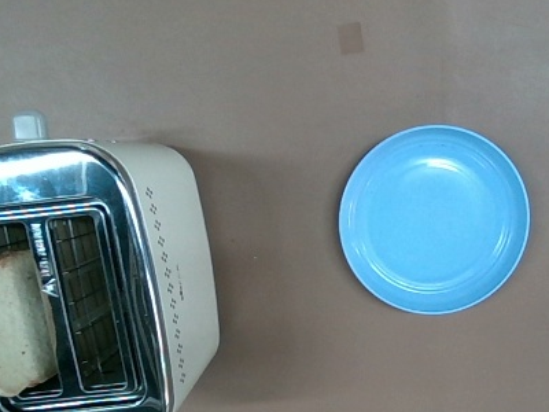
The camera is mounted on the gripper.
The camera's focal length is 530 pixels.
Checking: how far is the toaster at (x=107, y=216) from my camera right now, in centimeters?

39.1

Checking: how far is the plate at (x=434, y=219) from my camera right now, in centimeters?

56.6

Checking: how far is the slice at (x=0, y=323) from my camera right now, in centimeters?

38.3

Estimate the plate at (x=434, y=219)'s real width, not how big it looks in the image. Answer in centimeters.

19.9

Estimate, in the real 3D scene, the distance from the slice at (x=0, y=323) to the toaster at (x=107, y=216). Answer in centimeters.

10.8

